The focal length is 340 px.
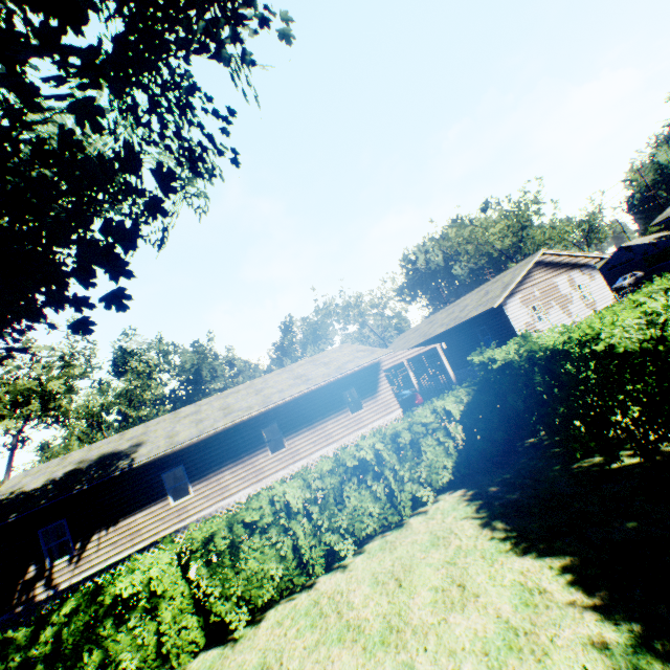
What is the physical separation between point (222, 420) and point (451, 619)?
1414 cm

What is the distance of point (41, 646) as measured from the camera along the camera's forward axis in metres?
6.04

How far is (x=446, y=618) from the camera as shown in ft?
16.7

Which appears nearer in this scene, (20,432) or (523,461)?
(523,461)

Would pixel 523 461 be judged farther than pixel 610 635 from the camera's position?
Yes

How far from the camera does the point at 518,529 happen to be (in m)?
6.37

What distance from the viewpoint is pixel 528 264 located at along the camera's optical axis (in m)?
22.8

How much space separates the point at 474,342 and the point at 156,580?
23463mm

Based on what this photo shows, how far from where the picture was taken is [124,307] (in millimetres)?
8617

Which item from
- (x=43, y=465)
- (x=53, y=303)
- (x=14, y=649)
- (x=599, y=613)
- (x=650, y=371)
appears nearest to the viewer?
(x=599, y=613)

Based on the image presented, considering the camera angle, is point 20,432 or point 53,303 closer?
point 53,303

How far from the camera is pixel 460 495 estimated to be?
28.6ft

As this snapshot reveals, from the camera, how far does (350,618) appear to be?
6.03 meters

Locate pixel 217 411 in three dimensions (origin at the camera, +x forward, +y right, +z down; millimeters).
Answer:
(18734, -6586, 4303)

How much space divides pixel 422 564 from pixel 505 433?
4.93 m

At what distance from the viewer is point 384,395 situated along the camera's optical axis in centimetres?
2055

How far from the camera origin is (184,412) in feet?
67.6

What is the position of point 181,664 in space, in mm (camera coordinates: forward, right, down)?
(6922, -3169, 6803)

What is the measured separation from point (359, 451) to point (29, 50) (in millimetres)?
10202

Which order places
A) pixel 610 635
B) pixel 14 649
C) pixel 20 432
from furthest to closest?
pixel 20 432 > pixel 14 649 > pixel 610 635

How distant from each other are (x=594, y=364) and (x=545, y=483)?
116 inches

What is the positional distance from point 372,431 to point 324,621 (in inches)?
171

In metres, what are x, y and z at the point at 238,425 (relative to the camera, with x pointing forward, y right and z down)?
(17.75, -5.13, 4.80)
